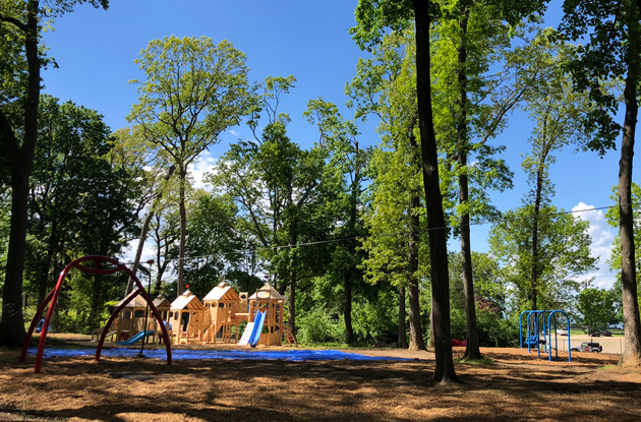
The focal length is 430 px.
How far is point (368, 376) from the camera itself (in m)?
8.94

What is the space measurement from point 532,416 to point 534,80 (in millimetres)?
12793

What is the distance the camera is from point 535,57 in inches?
580

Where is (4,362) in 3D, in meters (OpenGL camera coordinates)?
(-6.71, -3.22, -9.23)

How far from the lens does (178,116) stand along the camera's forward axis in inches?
1016

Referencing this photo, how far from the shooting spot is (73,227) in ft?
95.0

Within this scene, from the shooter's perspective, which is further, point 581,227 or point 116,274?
point 116,274

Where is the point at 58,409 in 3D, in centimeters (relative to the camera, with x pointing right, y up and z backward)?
(-338, -256, -561)

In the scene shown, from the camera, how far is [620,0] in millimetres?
10484

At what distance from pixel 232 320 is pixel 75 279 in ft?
41.4

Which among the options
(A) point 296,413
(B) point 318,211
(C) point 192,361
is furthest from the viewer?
(B) point 318,211

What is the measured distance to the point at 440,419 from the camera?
17.0 ft

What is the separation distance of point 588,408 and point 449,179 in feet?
31.9

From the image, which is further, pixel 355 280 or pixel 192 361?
pixel 355 280

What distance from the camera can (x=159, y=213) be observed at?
2575 centimetres

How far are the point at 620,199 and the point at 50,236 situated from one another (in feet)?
97.5

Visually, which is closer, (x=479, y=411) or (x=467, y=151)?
(x=479, y=411)

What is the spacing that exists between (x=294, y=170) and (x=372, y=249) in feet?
33.4

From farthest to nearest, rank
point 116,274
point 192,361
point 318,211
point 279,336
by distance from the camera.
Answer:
1. point 116,274
2. point 318,211
3. point 279,336
4. point 192,361

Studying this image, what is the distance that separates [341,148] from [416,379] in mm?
18940

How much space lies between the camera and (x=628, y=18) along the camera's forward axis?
10750 millimetres

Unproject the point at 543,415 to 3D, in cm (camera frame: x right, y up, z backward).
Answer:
(272, -249, -530)

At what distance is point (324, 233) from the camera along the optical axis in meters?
26.2
